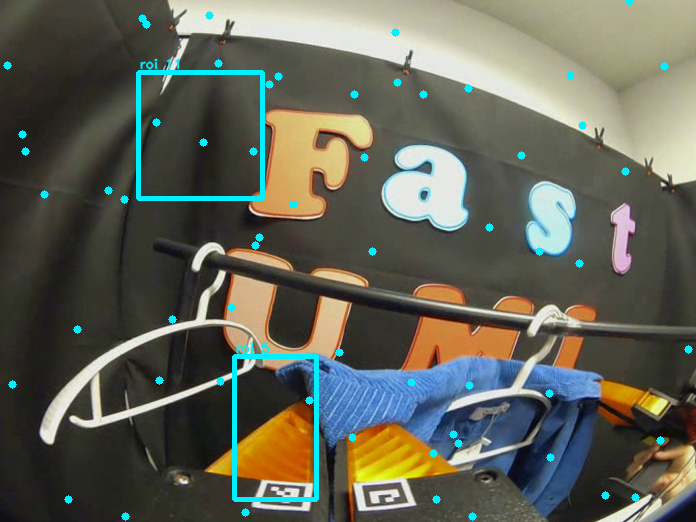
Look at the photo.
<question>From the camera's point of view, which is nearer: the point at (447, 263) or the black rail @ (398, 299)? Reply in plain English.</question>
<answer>It looks like the black rail @ (398, 299) is nearer.</answer>
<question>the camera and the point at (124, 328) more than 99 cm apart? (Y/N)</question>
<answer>N</answer>
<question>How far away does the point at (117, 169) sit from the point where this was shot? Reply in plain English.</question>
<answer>About 61.0 cm from the camera.</answer>
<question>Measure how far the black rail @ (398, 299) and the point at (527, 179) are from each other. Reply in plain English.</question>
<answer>About 75.8 cm.</answer>
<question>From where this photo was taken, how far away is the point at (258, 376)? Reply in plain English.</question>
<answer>It's roughly 73.8 cm from the lens.</answer>
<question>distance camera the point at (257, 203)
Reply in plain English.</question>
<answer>The camera is 71.1 cm from the point at (257, 203).</answer>
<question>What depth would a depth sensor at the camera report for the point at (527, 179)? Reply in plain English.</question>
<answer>Estimated at 80.0 cm.</answer>
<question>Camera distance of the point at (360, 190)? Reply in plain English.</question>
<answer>74.6 cm.</answer>
